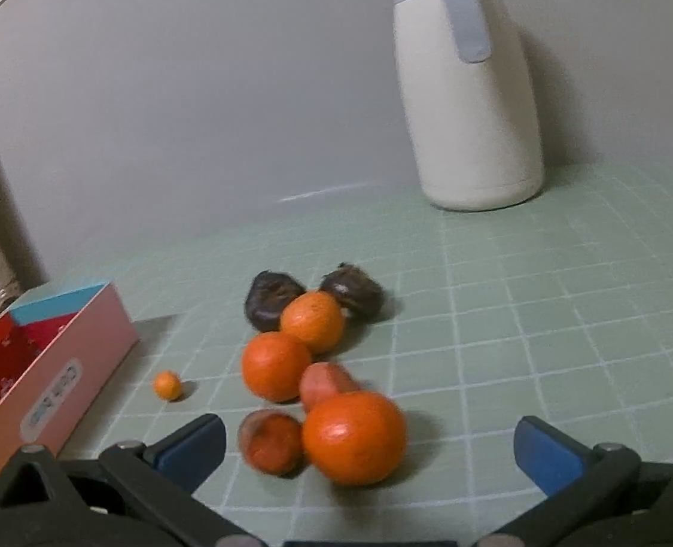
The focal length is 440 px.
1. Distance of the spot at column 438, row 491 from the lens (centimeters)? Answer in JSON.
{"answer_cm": 15.7}
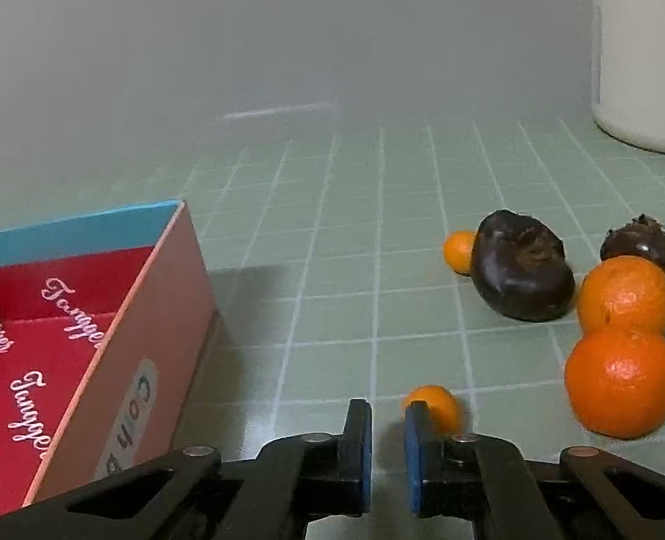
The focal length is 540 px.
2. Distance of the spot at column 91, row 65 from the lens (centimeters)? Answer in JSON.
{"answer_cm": 47.8}
